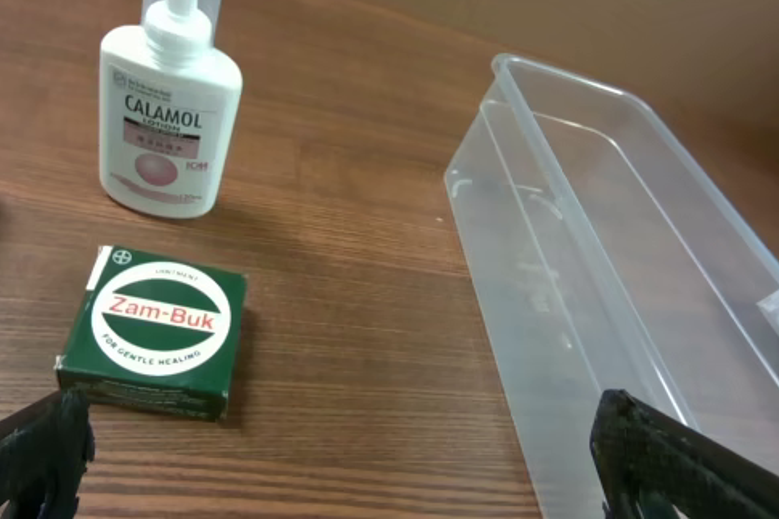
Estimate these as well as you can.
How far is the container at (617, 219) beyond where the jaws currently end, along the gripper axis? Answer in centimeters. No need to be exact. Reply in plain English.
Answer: Approximately 27 cm.
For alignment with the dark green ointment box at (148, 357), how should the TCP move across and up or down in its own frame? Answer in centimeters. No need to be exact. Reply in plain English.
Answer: Shift 8 cm to the left and 6 cm down.
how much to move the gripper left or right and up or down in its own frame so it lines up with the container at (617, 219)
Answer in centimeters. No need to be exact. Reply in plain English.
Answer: Aligning the claw with the container at (617, 219) in the tool frame takes 20 cm to the right and 8 cm down.
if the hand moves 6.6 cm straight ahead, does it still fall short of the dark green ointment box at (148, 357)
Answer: Yes.
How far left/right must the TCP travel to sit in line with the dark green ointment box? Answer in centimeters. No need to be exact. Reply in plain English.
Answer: Should be 8 cm to the left.
